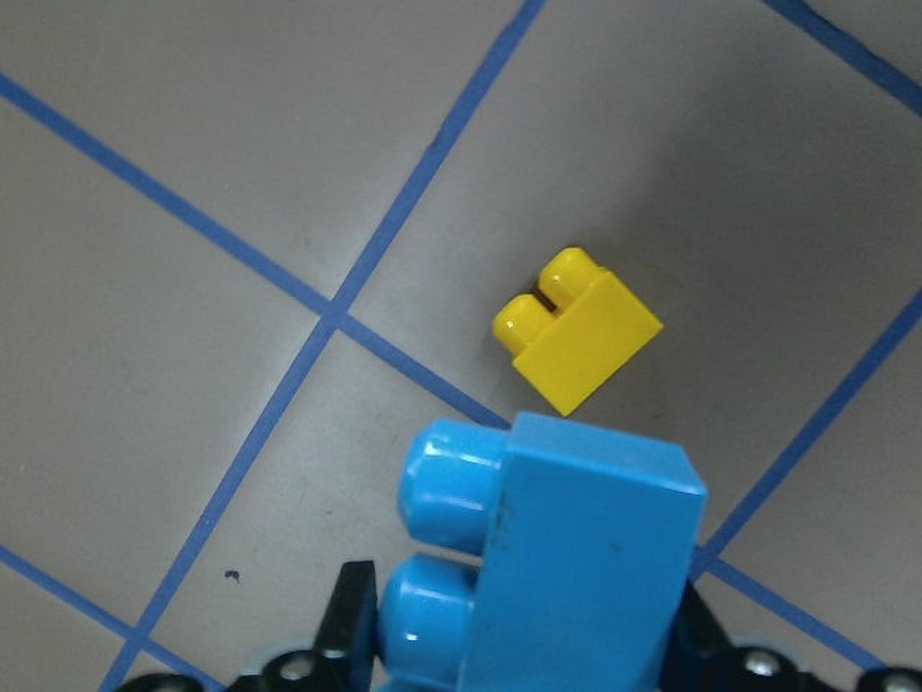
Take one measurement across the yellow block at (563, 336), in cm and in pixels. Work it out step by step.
Real size ≈ 6.3 cm
Edges: (523, 375), (620, 281)
Size in pixels = √((620 − 523)² + (375 − 281)²) = 135 px
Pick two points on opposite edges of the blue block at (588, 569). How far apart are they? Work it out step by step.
Real size ≈ 4.7 cm
Edges: (440, 545), (682, 585)
Size in pixels = √((682 − 440)² + (585 − 545)²) = 245 px
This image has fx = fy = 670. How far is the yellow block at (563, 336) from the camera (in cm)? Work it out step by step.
Depth = focal length × real size / size in pixels = 670 × 6.3 / 135 = 31.3 cm
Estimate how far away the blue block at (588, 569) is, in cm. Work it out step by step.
Depth = focal length × real size / size in pixels = 670 × 4.7 / 245 = 12.9 cm
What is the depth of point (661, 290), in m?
0.336
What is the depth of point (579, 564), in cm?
12.0
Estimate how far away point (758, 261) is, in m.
0.329
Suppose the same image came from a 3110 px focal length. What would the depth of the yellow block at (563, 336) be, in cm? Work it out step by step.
Depth = focal length × real size / size in pixels = 3110 × 6.3 / 135 = 145.1 cm
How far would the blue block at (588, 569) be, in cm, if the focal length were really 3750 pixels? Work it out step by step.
Depth = focal length × real size / size in pixels = 3750 × 4.7 / 245 = 71.9 cm
